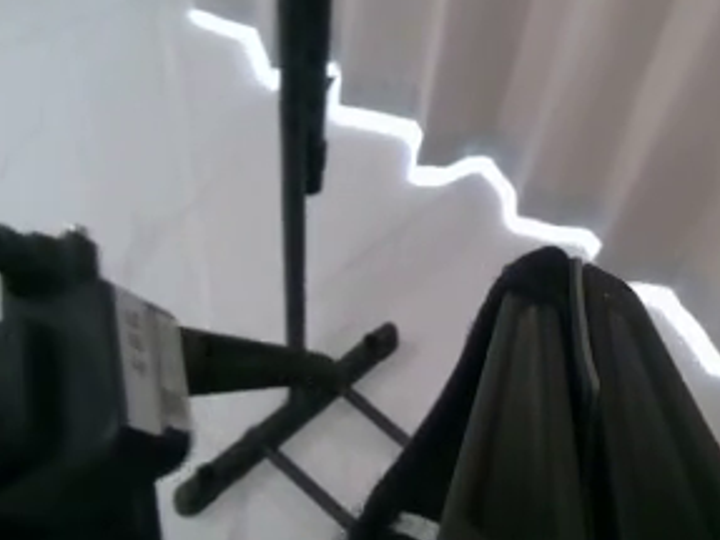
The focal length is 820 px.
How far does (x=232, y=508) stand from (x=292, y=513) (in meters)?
0.078

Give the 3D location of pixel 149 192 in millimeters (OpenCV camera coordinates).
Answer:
(-345, -128, 1434)

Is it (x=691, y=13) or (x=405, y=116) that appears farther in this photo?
(x=405, y=116)

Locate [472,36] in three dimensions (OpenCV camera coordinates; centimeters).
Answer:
(19.1, -39.3, 137.7)

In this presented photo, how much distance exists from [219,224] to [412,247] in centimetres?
31.7

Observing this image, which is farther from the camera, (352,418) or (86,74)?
(86,74)

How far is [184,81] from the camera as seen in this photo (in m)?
1.595

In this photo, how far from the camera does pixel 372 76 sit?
1.629 metres

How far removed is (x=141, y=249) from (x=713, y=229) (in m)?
0.955

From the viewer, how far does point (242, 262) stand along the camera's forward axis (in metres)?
1.350

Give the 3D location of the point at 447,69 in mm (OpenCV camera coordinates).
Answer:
(152, -344, 1406)

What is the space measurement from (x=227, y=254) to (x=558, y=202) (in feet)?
1.903

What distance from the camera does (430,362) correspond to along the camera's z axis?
124.6 cm

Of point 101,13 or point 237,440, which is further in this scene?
point 101,13

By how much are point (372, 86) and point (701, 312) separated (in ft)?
2.479

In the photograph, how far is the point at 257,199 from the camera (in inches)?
56.22

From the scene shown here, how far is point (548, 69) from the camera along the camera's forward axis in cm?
138.0

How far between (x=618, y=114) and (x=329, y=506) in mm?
791

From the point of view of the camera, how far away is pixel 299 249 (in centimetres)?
92.4

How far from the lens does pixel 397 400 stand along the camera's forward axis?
3.963 ft

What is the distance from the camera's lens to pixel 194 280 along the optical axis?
1.327 metres
